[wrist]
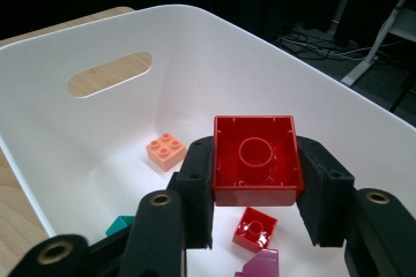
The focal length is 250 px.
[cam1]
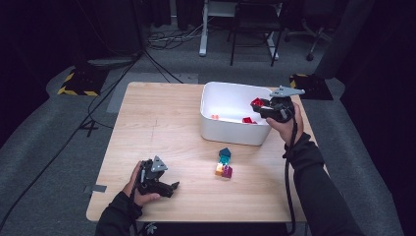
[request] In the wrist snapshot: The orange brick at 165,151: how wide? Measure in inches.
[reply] Maybe 1.5 inches.
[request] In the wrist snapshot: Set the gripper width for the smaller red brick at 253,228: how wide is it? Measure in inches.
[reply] 1.3 inches or so.
